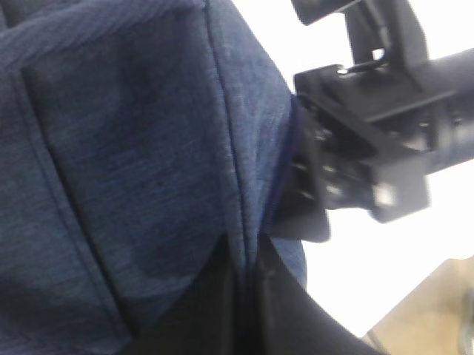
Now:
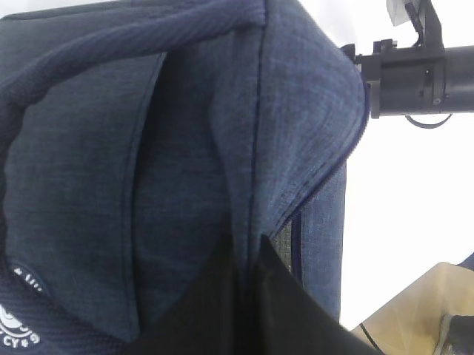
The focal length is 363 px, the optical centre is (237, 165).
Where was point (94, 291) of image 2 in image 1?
out of view
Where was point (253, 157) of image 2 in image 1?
moved
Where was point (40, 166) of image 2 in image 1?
out of view
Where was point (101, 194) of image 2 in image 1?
out of view
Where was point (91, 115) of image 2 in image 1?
out of view
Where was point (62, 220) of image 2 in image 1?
out of view
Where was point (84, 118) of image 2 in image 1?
out of view
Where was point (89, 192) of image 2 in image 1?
out of view
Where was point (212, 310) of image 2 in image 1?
on the gripper
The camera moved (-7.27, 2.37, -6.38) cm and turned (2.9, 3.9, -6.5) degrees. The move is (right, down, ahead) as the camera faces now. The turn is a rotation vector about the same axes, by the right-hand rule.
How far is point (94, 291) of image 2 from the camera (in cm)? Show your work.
In image 1: out of view, so can't triangulate
Estimated depth: about 12.2 cm
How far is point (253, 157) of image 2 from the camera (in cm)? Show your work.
In image 1: it moved, so can't triangulate
Estimated depth: about 10.7 cm
